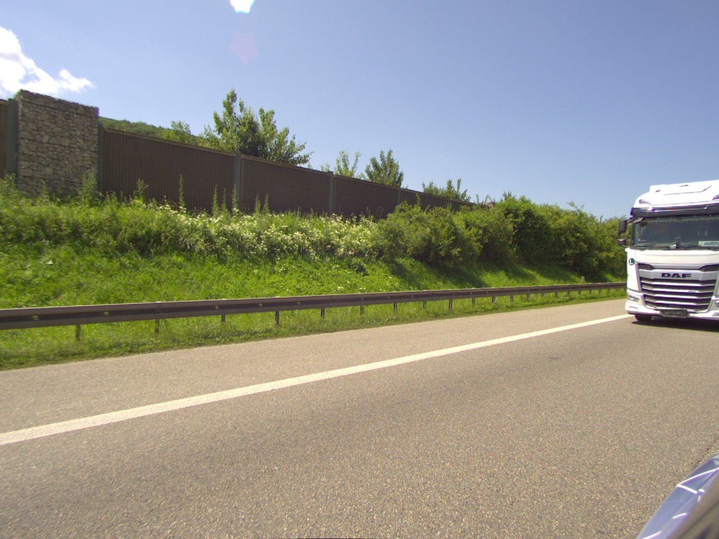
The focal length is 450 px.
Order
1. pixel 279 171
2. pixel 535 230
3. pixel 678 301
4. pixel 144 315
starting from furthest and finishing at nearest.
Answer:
1. pixel 535 230
2. pixel 279 171
3. pixel 678 301
4. pixel 144 315

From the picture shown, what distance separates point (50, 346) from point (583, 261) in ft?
102

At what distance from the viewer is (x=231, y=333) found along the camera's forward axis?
860 centimetres

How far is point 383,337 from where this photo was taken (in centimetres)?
912

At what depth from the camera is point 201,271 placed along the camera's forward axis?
1236 centimetres

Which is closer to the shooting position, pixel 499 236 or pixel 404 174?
pixel 499 236

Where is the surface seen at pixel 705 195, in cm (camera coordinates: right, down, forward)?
(872, -180, 1180)

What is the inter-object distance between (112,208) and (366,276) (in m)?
8.64

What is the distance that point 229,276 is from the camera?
42.3 ft

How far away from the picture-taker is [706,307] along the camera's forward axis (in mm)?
11534

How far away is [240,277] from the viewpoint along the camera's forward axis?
12873mm

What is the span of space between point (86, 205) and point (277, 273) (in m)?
5.69

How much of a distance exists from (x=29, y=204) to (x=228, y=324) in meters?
7.05

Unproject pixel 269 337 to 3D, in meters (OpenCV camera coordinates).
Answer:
(-1.81, 1.31, 8.85)

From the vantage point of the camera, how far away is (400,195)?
80.2ft

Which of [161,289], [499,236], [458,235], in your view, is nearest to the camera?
[161,289]

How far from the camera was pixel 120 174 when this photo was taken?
46.2 feet

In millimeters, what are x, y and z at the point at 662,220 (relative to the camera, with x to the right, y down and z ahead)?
(8758, -1368, 13494)

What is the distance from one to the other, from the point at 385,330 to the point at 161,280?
598 centimetres

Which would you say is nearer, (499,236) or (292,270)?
(292,270)

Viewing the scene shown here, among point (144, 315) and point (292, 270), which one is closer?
point (144, 315)

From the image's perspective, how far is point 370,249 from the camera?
1819 cm

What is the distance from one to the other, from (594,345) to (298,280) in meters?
8.50
